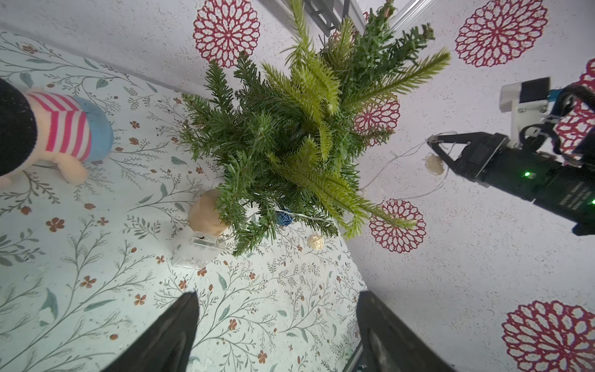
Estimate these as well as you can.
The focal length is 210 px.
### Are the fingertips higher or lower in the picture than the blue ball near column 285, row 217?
lower

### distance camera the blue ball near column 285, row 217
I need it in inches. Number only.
12.4

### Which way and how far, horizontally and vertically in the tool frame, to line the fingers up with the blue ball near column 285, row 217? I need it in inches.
right: 0.1 / down: 3.8

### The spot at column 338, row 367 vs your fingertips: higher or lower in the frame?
lower

